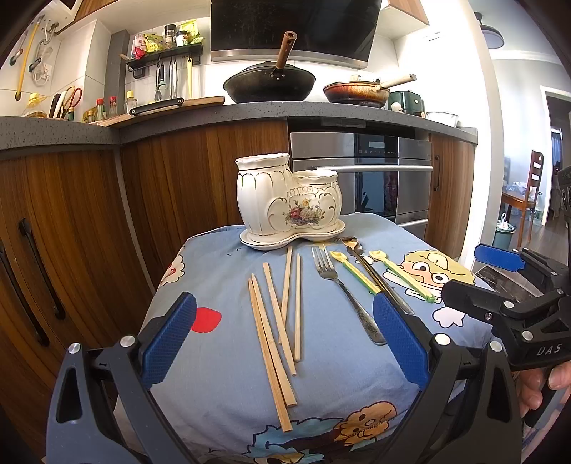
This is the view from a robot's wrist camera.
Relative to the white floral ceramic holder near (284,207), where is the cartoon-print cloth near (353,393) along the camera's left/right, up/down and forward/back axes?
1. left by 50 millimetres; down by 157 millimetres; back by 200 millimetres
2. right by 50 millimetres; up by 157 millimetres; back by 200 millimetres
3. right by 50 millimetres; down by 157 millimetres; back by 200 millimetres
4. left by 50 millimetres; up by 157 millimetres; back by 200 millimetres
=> 3. right by 50 millimetres; down by 157 millimetres; back by 200 millimetres
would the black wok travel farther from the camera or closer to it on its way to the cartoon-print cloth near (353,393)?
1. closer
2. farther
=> 1. closer
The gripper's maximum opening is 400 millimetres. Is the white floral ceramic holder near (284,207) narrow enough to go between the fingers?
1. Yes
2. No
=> 1. Yes
